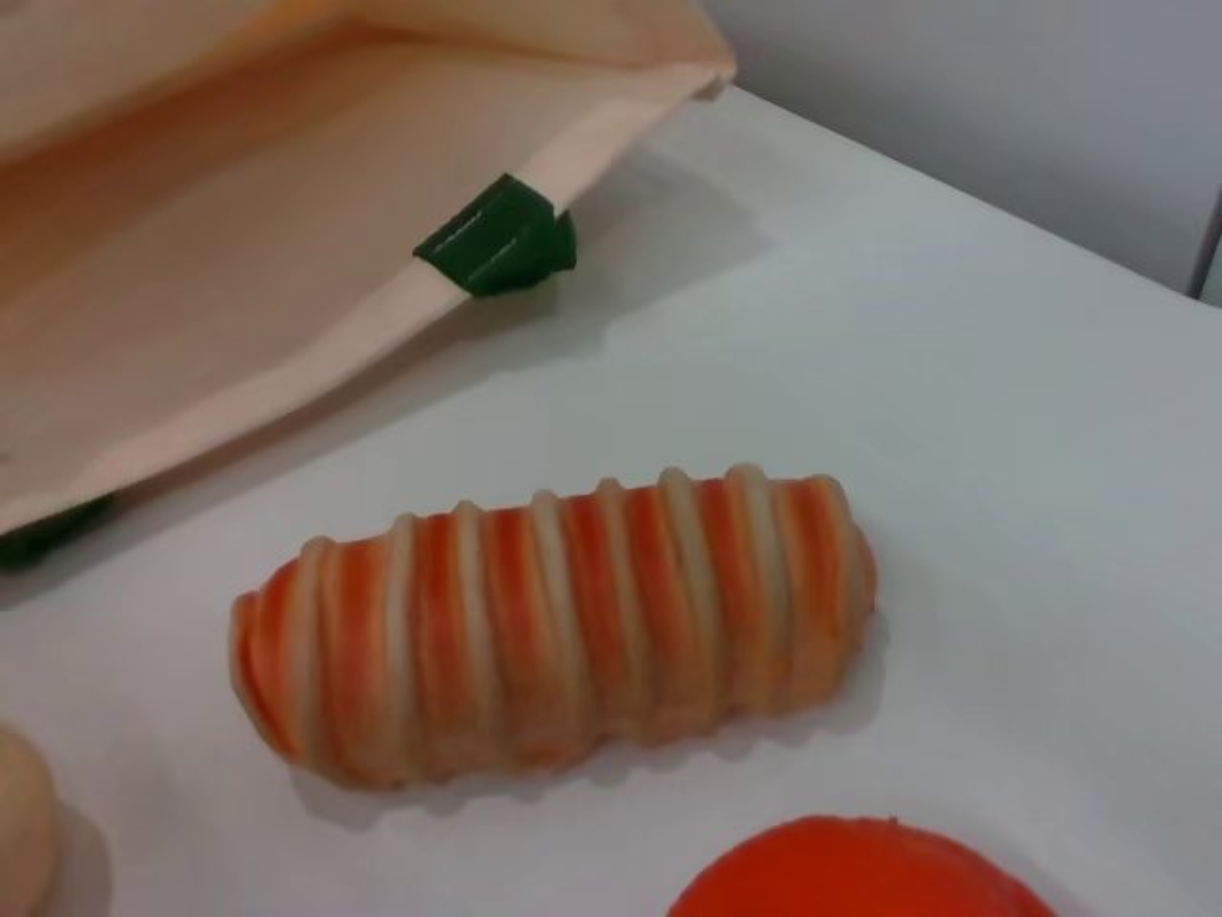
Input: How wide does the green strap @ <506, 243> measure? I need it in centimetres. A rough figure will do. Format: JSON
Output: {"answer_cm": 4}
